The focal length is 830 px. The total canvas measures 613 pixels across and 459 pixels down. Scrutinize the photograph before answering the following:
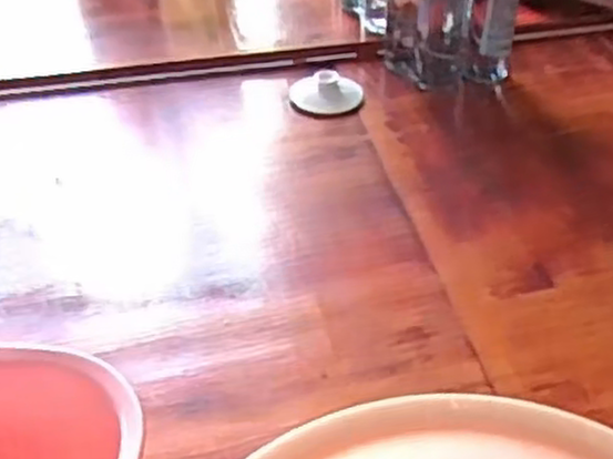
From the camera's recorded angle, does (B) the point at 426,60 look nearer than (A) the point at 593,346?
No

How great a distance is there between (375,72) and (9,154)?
43.5 cm

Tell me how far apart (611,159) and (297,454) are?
54.1 cm

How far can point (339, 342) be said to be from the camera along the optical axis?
65.7 centimetres

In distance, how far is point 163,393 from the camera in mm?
622

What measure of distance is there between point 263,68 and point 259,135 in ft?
0.51

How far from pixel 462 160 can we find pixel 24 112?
1.588 ft

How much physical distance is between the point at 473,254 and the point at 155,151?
0.36 metres

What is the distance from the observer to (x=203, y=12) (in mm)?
1102

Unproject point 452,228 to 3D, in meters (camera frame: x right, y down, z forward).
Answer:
(0.133, 0.000, 0.751)

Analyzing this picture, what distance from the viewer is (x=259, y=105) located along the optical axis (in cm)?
92.9

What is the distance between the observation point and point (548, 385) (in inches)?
23.76

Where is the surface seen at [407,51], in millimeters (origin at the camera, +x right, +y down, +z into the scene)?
(119, -207, 981)

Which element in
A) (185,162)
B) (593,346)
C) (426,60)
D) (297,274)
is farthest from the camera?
(426,60)

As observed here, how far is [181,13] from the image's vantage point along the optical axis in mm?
1104

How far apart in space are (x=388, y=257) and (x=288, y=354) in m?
0.13

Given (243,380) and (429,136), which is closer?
(243,380)

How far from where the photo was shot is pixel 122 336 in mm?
669

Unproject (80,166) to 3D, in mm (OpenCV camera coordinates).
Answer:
(-227, -62, 869)

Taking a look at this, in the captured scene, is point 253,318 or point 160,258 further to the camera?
point 160,258

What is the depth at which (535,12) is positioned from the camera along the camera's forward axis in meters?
1.07

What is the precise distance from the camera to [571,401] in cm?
59.4

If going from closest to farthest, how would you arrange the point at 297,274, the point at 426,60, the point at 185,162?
the point at 297,274
the point at 185,162
the point at 426,60
